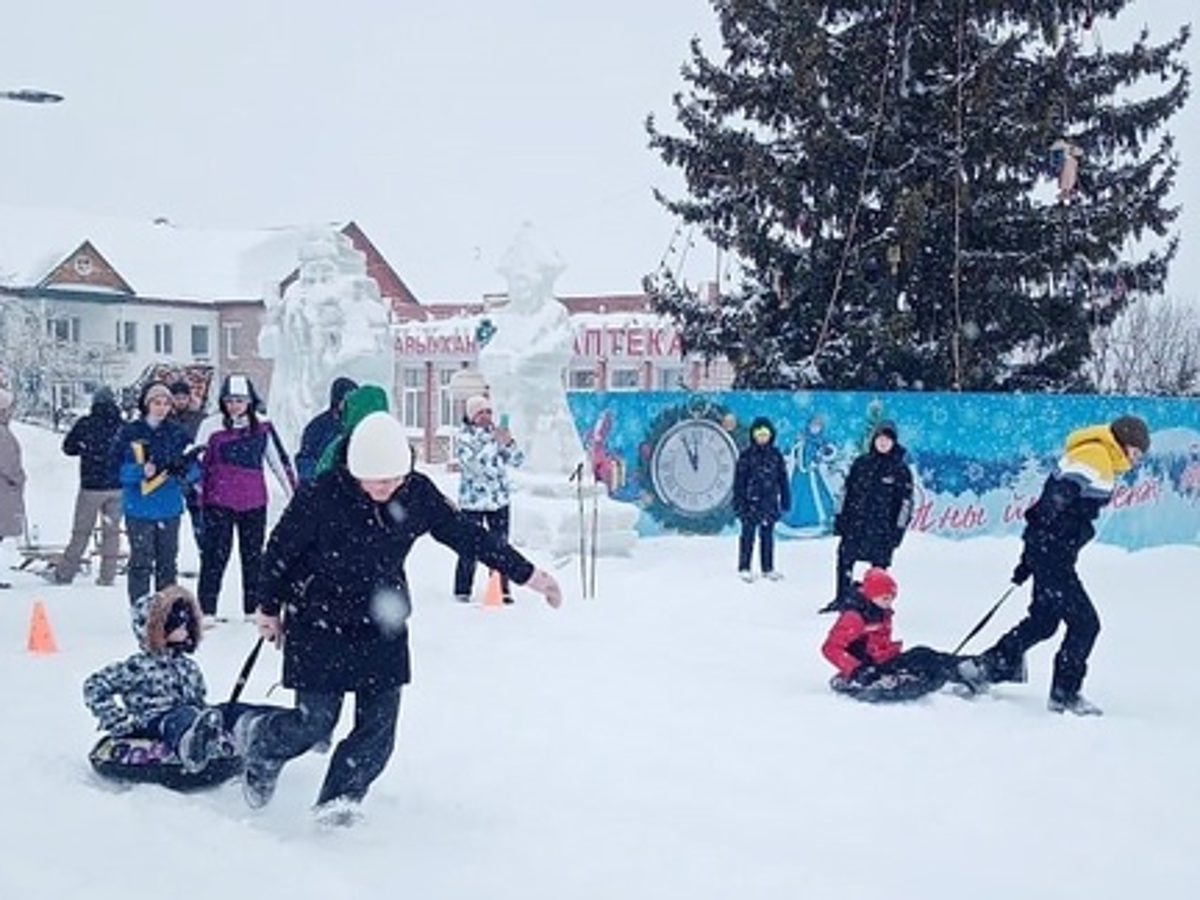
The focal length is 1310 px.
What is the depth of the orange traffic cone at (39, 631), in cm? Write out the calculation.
Edges: (40, 601), (40, 654)
True span: about 36.2 cm
Span in the image = 654 - 601 = 53 px
Distance = focal length * true span / span in the image = 1310 * 36.2 / 53 = 894.8 cm
